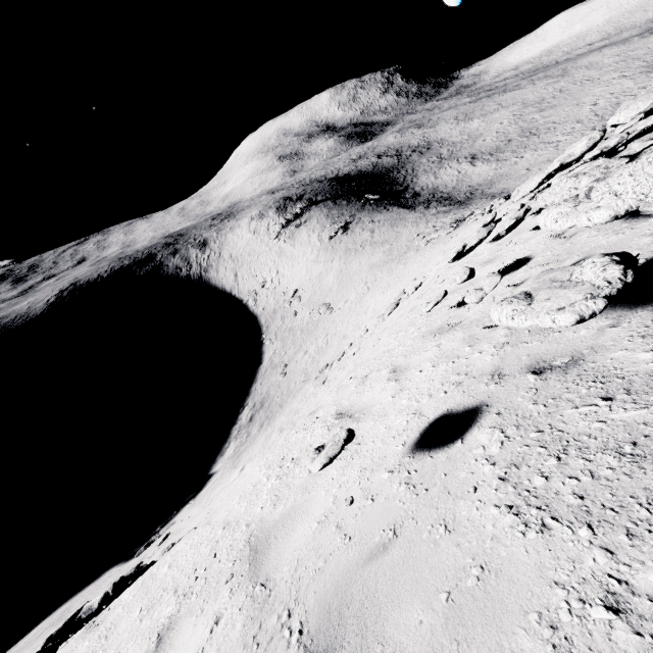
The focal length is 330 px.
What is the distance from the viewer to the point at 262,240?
2537 inches

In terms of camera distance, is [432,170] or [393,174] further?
[393,174]

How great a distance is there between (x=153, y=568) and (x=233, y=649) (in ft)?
10.1

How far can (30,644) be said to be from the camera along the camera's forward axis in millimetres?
14922

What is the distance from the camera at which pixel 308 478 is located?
13.0 ft

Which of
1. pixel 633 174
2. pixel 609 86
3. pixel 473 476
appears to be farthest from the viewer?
pixel 609 86

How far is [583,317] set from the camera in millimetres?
2162

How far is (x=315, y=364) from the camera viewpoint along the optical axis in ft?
108

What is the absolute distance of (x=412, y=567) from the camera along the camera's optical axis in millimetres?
1937

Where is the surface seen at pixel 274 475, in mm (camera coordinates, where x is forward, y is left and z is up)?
(4801, 758, -2198)

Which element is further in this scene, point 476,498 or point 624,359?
point 624,359

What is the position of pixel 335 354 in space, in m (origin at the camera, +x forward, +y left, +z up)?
(30.17, -0.80, -2.59)

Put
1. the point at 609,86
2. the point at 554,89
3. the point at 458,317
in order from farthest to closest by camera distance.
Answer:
the point at 554,89, the point at 609,86, the point at 458,317

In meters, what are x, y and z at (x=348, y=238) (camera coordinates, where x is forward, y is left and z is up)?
(53.28, -3.58, 14.40)

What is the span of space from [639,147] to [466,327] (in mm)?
3670

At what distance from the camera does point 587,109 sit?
178ft

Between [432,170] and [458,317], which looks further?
[432,170]

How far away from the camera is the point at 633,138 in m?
8.27

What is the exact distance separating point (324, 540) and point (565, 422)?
80.0 inches

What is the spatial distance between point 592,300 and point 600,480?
1.13 m

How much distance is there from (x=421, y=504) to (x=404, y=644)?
2.77ft

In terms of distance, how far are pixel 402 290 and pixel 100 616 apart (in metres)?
24.7

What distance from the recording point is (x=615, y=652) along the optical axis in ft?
3.68
